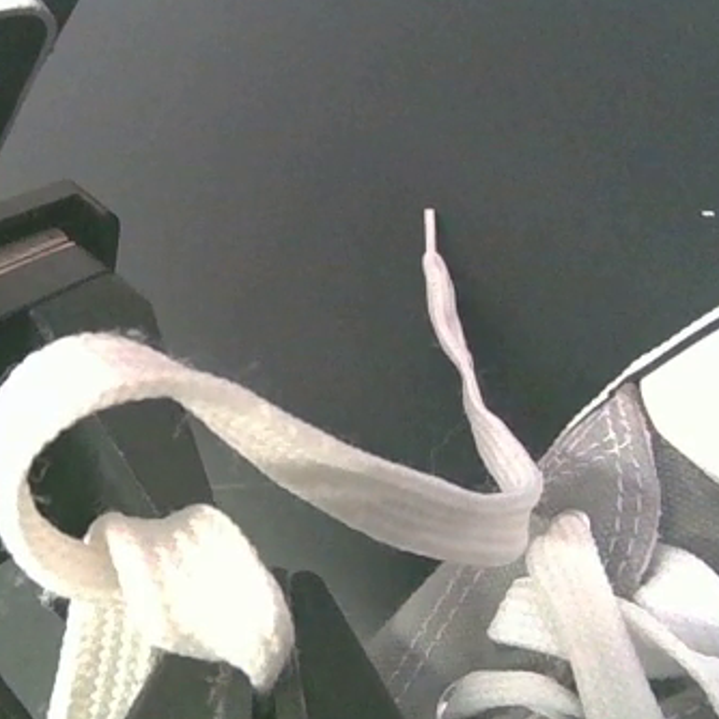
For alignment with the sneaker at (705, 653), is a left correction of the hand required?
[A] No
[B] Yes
A
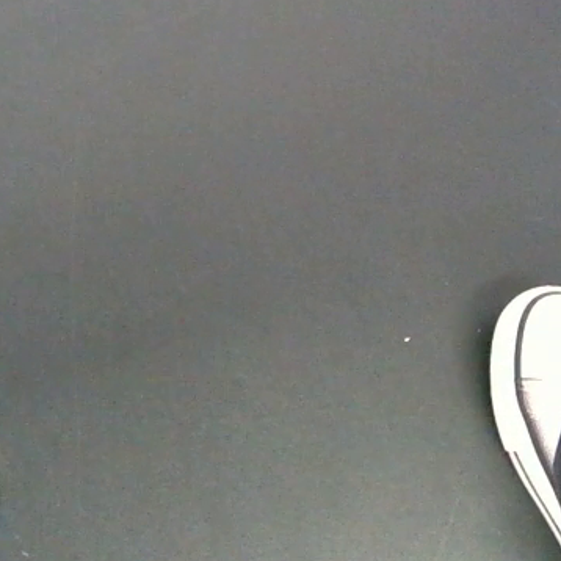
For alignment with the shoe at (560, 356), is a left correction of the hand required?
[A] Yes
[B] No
B
